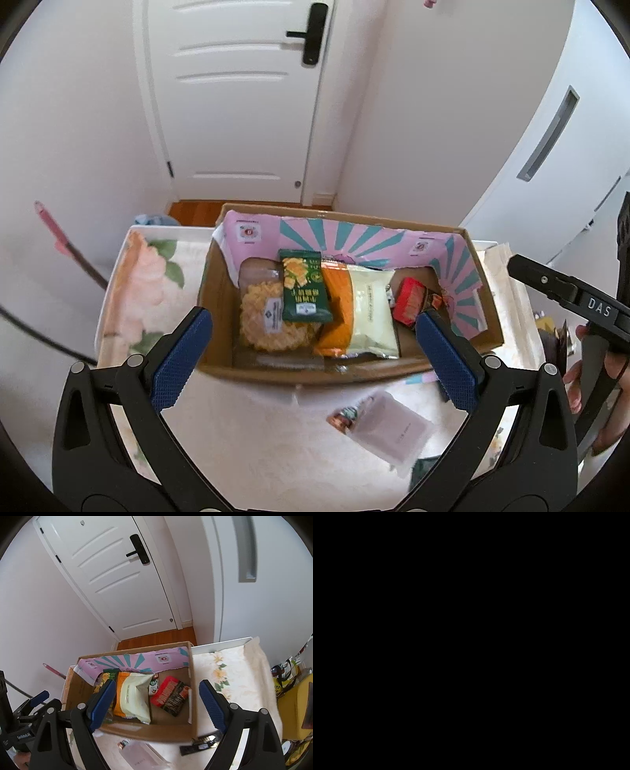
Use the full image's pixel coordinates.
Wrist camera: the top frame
**Question:** width of the green cracker packet located at (304, 291)? Report lengths in centimeters. Return JSON.
**Answer:** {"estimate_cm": 4.7}

**Question:** Of the two, the green cracker packet located at (304, 291) and the white door located at (236, 118), which one is farther back? Return JSON.
**Answer:** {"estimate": "white door"}

**Question:** From where the camera stands, is the cardboard box located at (315, 374) or the pale translucent packet located at (393, 428) closer? Return JSON.
**Answer:** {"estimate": "cardboard box"}

